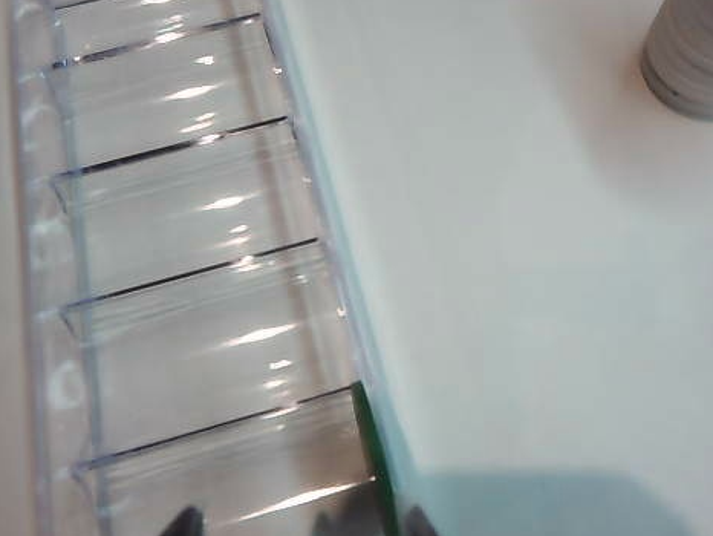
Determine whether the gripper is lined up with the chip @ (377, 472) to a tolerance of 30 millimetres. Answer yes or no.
no
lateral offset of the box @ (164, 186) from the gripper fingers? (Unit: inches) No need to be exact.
left 2 inches
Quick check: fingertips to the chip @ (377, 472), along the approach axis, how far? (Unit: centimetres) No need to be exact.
4 centimetres
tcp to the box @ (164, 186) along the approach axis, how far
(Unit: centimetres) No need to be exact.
12 centimetres
